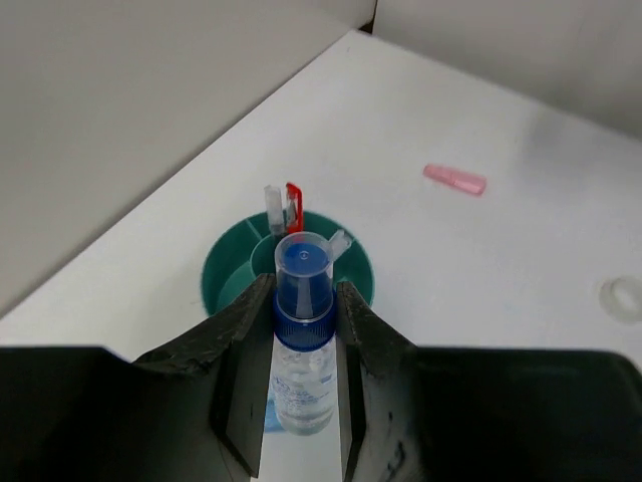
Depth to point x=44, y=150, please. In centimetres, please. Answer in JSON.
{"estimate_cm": 35.2}
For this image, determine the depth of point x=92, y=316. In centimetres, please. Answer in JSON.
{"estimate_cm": 40.9}
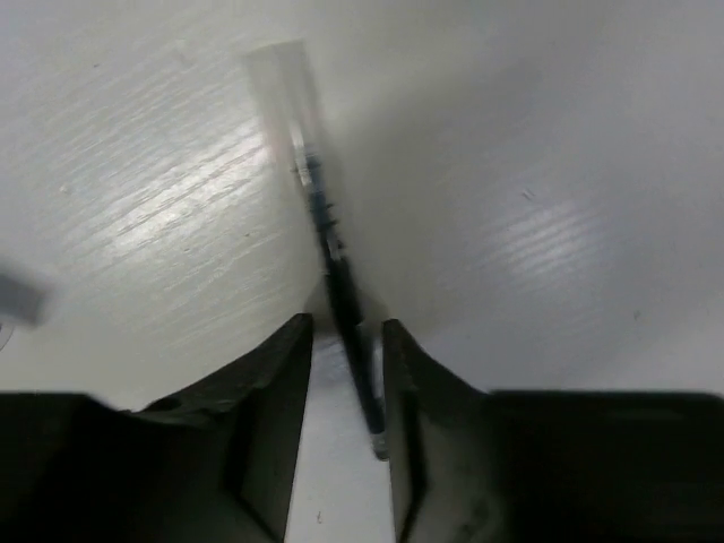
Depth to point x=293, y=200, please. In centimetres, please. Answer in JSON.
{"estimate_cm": 13.6}
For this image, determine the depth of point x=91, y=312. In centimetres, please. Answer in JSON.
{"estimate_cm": 14.7}
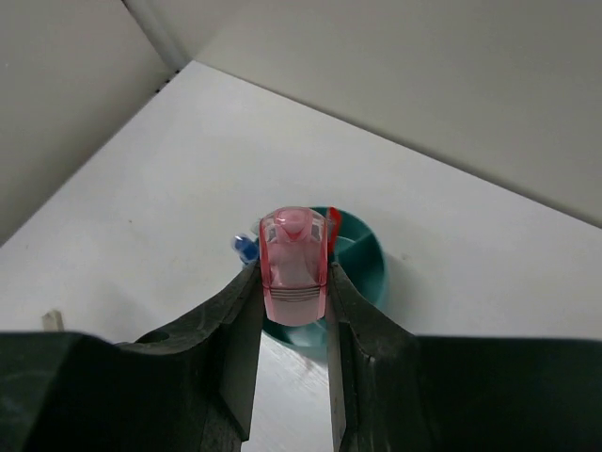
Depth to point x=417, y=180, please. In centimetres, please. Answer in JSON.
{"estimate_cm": 49.7}
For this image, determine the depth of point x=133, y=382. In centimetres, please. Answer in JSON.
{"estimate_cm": 4.4}
